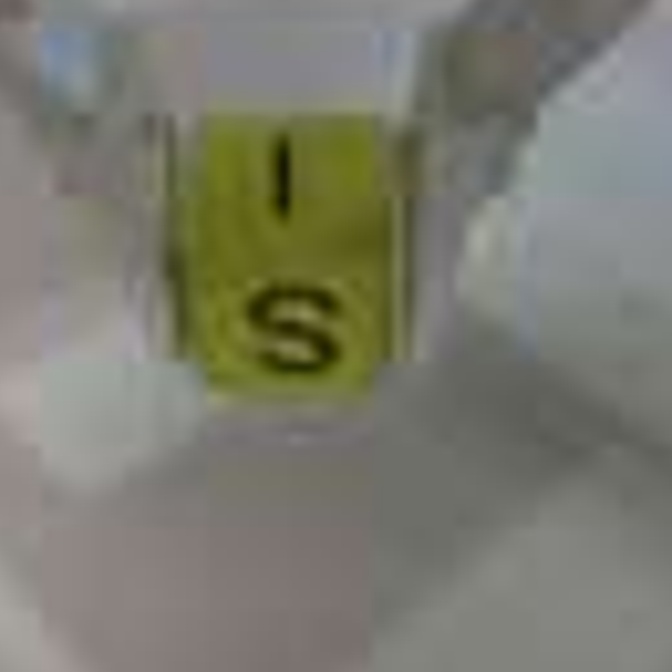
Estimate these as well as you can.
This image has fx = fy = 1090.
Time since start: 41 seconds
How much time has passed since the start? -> 41 seconds.
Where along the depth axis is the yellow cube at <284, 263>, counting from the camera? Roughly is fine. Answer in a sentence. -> In camera coordinates, the yellow cube at <284, 263> has a depth of 0.16 m.
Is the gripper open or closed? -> Closed around the cube.
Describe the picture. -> A yellow cube showing the letters I and S sits between two pale gripper fingers, with a blurry whitish-grey background behind it.
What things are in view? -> A yellow cube with black letters and two pale gripper fingers are in view, over a blurry pale background.
